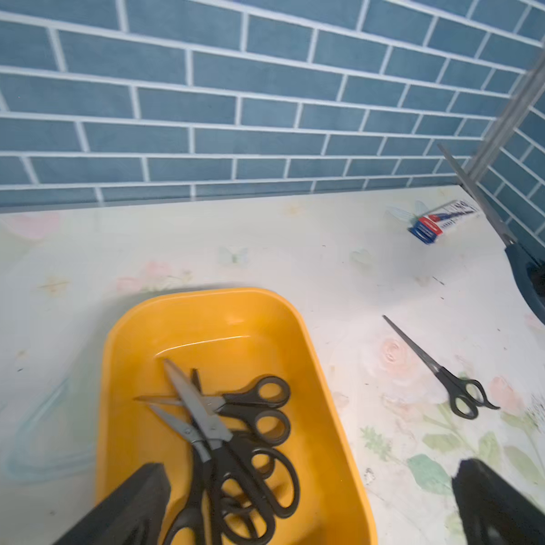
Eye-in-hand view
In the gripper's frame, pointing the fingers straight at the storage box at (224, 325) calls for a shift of 89 mm left and 85 mm down.
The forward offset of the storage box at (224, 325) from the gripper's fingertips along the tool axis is 201 mm.
